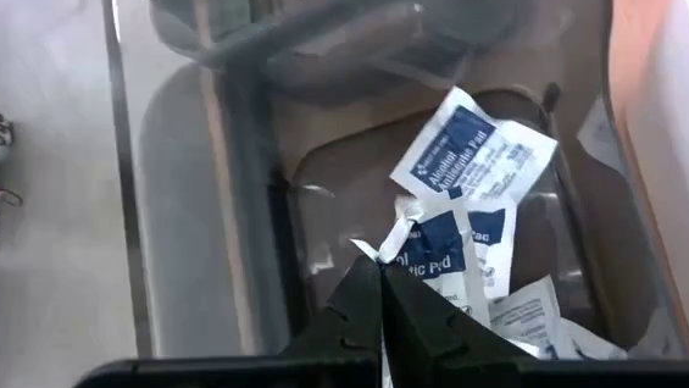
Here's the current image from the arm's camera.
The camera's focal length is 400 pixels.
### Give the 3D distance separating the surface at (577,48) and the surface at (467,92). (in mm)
I'd say 44 millimetres.

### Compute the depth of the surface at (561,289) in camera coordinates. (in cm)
About 15.0 centimetres.

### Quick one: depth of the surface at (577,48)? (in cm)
Around 15.7 centimetres.

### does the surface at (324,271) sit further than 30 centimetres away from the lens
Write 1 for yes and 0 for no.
0

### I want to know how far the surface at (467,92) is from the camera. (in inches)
That's 6.8 inches.

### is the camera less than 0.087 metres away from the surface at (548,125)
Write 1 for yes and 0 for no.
0

